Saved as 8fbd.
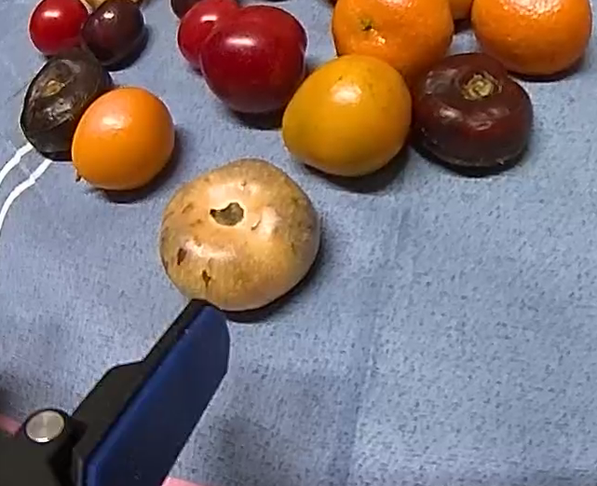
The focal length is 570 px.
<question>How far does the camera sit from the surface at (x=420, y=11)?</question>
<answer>17.9 cm</answer>
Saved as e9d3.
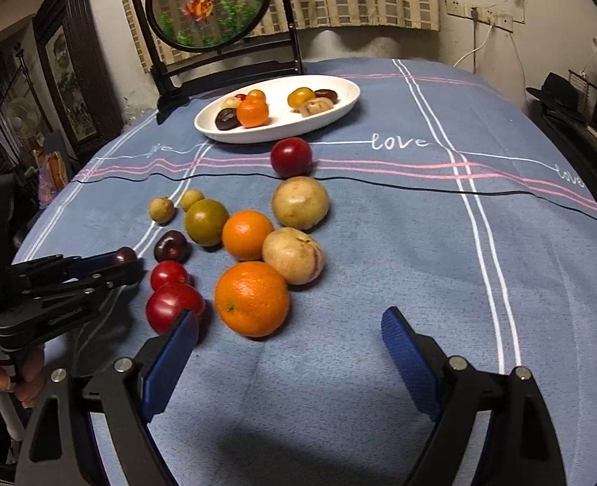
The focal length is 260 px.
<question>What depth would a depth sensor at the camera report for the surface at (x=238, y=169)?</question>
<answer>28.0 cm</answer>
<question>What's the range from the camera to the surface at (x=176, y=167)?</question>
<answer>31.4 cm</answer>
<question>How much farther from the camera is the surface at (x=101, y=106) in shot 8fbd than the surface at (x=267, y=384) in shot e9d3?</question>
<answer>6.1 cm</answer>
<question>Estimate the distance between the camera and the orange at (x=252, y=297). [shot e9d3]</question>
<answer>13.1 cm</answer>
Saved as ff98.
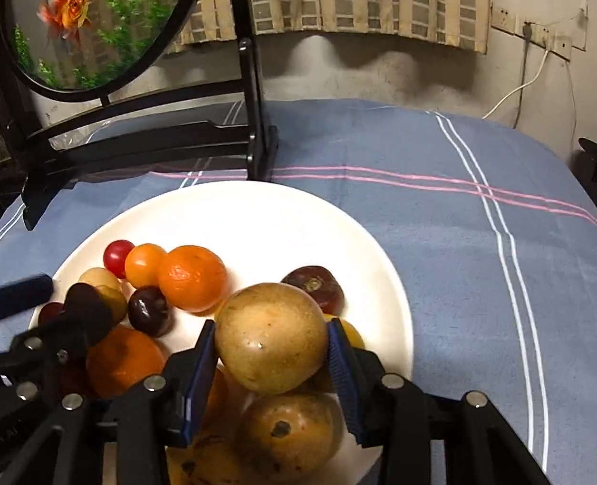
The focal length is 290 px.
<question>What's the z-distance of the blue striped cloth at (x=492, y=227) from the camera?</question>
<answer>21.0 cm</answer>
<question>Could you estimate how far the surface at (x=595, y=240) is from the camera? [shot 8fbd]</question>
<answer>15.5 cm</answer>
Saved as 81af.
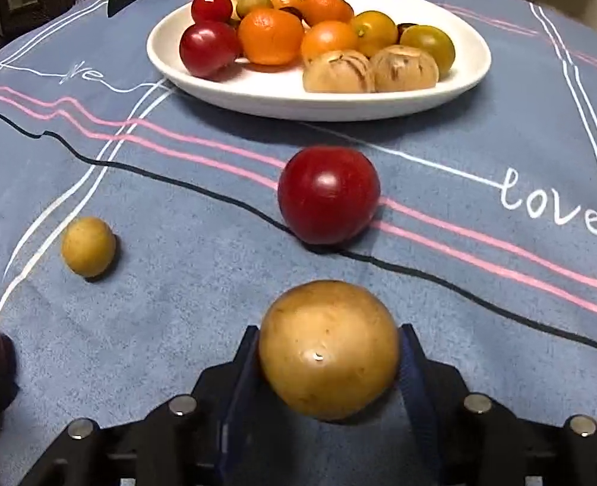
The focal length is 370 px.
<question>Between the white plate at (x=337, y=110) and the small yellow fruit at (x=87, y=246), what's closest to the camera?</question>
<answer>the small yellow fruit</answer>
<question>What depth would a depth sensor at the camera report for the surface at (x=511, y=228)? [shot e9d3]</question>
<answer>16.1 cm</answer>
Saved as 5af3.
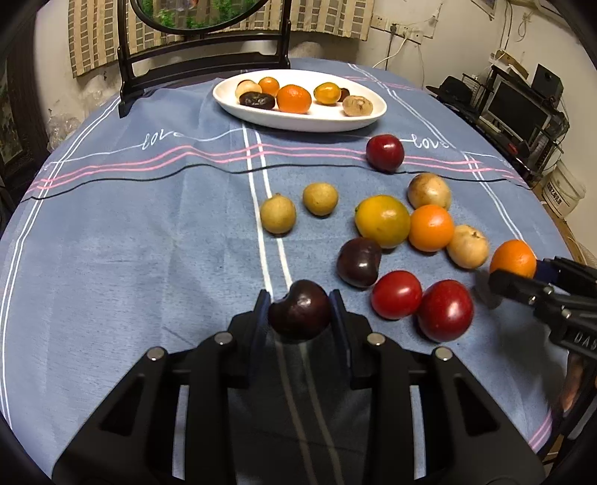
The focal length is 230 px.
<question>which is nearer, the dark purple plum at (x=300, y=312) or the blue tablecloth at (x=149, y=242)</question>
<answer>the dark purple plum</answer>
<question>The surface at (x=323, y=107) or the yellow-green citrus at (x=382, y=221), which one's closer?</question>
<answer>the yellow-green citrus at (x=382, y=221)</answer>
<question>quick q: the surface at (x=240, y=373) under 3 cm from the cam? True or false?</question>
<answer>false</answer>
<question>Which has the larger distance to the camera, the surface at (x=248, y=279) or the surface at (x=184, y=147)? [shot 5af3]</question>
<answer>the surface at (x=184, y=147)</answer>
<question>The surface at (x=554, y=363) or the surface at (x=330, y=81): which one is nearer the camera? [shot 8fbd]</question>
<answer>the surface at (x=554, y=363)</answer>
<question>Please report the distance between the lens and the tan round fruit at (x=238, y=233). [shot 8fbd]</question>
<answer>15.5 cm</answer>
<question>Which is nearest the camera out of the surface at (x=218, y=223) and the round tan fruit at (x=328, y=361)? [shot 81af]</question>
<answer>the round tan fruit at (x=328, y=361)</answer>
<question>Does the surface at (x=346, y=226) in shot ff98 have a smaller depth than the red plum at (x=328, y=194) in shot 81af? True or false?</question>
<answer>false</answer>
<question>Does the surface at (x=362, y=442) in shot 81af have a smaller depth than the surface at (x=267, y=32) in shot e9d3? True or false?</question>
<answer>true</answer>
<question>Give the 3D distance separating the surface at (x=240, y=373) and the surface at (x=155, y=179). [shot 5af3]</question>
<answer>19.7 cm</answer>
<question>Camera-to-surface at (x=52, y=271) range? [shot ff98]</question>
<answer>21.1 cm</answer>
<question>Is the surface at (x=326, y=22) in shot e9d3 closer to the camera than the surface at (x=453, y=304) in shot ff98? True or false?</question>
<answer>false</answer>
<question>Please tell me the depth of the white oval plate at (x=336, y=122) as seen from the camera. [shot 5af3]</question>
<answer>22.2 cm</answer>
